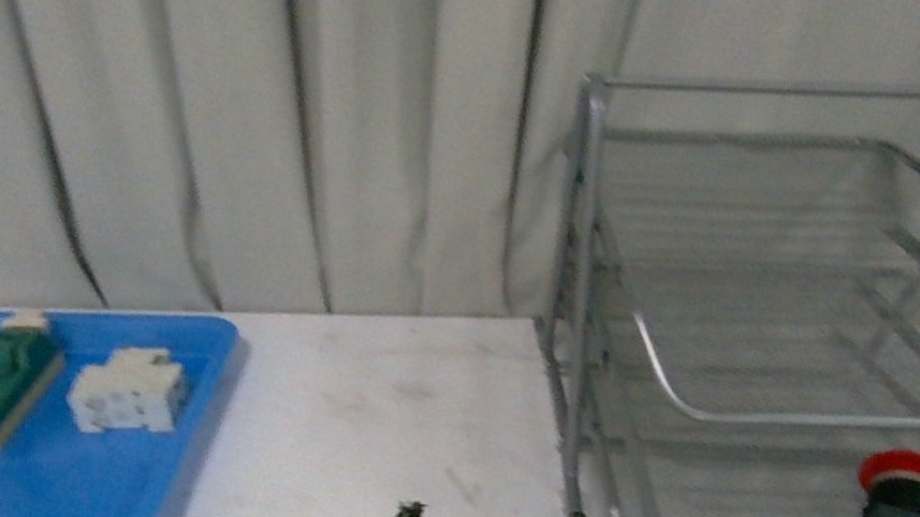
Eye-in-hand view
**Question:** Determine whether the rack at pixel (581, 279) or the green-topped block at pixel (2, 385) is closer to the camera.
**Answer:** the rack

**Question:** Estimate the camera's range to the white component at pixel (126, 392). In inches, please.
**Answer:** 21.6 in

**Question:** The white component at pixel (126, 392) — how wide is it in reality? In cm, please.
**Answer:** 8.5 cm

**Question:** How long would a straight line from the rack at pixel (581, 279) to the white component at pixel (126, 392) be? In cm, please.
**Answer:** 34.8 cm

